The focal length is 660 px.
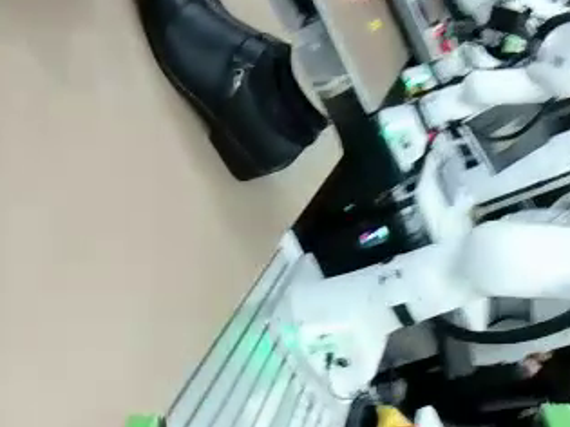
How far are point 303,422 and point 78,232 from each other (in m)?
0.584

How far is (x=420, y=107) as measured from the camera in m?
2.052

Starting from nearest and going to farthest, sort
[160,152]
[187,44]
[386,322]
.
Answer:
[160,152], [187,44], [386,322]

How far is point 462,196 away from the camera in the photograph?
2.695 meters

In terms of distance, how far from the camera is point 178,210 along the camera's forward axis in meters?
0.620

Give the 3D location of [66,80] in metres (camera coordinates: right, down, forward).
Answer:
(-0.188, -0.114, 0.535)

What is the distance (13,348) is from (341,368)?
702 millimetres

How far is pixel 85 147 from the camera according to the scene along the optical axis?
0.532m

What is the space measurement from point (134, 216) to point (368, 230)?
7.845ft

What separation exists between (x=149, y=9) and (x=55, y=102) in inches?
8.60

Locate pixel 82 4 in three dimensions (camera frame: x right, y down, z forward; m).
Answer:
(-0.197, -0.200, 0.592)

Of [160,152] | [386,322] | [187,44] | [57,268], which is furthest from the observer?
[386,322]

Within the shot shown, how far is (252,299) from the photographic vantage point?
95.7 cm

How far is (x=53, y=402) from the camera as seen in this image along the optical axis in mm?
400

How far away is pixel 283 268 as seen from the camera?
108.8 cm

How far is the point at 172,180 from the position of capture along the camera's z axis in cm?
63.3

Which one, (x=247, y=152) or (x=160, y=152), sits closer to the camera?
(x=160, y=152)

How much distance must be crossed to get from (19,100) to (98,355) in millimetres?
202

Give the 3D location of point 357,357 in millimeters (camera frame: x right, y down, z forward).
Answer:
(113, 228, 1019)

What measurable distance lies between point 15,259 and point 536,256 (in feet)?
2.273

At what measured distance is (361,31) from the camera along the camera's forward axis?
2204 mm

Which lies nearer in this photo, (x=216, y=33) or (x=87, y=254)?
(x=87, y=254)

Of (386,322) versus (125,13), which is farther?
(386,322)
